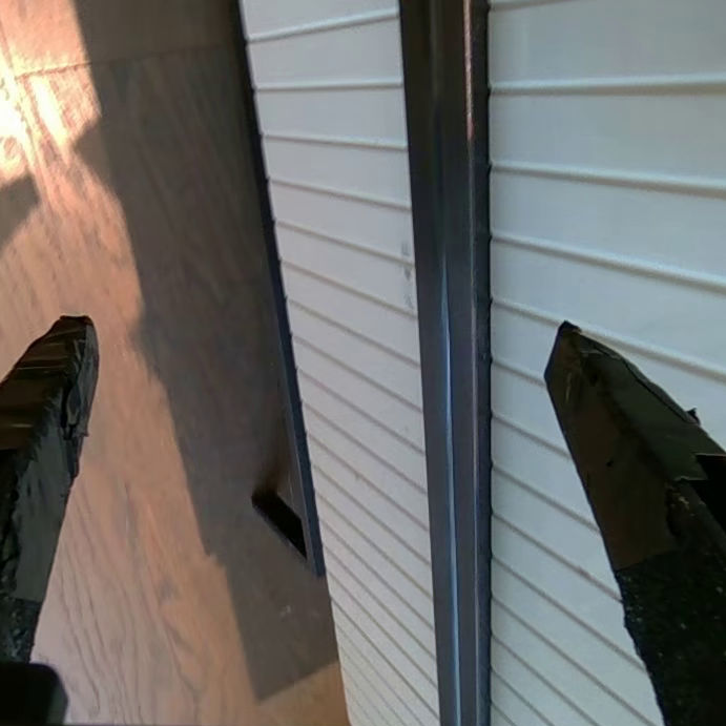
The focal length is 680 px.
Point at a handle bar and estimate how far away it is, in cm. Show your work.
Location: (449, 368)
Edge pixels: (421, 367), (489, 365)
Size in pixels = sqrt((489 - 421)^2 + (367 - 365)^2) = 68 px
Physical size ≈ 2.2 cm
Depth = focal length * physical size / size in pixels = 680 * 2.2 / 68 = 22.0 cm
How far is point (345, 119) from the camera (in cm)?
25.3
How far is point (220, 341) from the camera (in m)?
0.486
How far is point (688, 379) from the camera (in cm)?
16.1
